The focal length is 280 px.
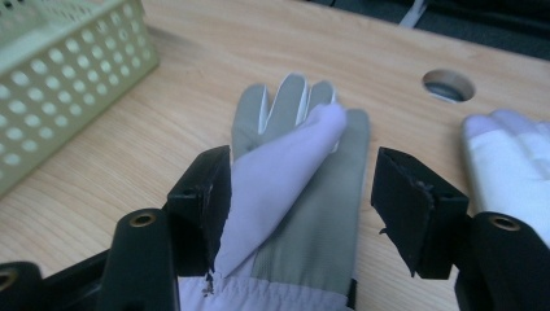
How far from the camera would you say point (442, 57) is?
0.312 metres

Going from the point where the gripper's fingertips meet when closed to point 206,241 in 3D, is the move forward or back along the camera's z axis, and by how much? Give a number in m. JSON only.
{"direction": "back", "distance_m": 0.041}

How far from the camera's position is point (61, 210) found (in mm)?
217

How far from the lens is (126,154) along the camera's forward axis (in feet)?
0.807

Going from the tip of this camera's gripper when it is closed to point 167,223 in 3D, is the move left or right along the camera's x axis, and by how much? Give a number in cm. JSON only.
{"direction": "left", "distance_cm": 3.4}

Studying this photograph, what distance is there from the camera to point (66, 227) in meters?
0.209

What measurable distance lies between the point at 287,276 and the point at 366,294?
5.9cm

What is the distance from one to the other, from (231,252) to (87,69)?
20.8 cm

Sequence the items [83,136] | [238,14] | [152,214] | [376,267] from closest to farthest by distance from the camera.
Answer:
[152,214]
[376,267]
[83,136]
[238,14]

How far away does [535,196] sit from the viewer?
173mm

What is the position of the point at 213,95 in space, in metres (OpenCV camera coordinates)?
(-0.062, -0.061, 0.286)

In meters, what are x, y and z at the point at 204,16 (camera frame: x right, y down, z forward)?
(-0.093, -0.185, 0.373)

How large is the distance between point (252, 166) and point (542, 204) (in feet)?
0.591

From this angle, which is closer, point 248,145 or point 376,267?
point 376,267

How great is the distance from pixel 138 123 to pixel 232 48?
140 mm

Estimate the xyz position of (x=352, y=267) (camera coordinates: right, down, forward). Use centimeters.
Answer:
(4.7, 6.8, 16.9)

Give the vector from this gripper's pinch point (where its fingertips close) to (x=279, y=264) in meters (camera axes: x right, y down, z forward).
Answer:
(-0.006, 0.056, 0.048)

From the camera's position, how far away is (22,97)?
8.17 inches

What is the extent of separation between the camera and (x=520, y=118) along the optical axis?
224mm

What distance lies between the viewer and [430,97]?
0.910ft

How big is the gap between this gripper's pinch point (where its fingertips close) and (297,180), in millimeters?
68

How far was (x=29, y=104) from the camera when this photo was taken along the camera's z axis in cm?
21.3

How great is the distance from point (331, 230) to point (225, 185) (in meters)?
0.109

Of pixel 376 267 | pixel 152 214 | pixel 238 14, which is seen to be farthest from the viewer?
pixel 238 14

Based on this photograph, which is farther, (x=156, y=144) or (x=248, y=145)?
(x=156, y=144)

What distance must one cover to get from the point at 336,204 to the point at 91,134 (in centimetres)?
22.9

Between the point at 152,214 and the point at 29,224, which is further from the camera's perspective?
the point at 29,224
